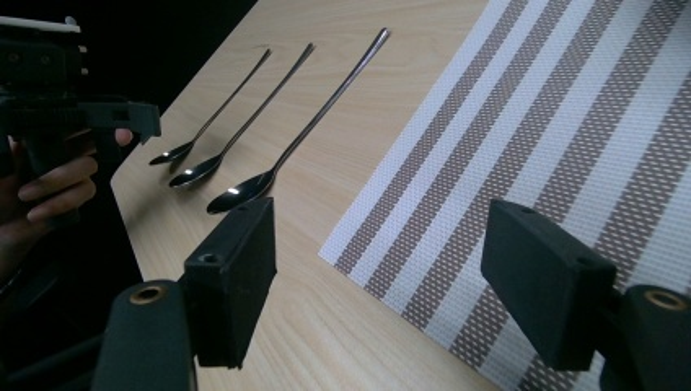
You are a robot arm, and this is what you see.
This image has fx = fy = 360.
distance from the surface at [349, 355] to the surface at [318, 145] is roughly 5.4in
Of the pair the surface at [272, 64] and the surface at [281, 323], the one farther out is the surface at [272, 64].
The surface at [318, 145] lies at roughly 9.3in from the camera.
As the crow flies, the surface at [281, 323] to the surface at [413, 232] is 3.1in.
In this image, the depth of the surface at [382, 153] is roughly 7.6in.
Comparing how far the surface at [499, 235] and the surface at [349, 355] are from the camera, the nearer is the surface at [499, 235].
The Euclidean distance from the surface at [382, 153] to the surface at [272, 64] measures 9.3in.
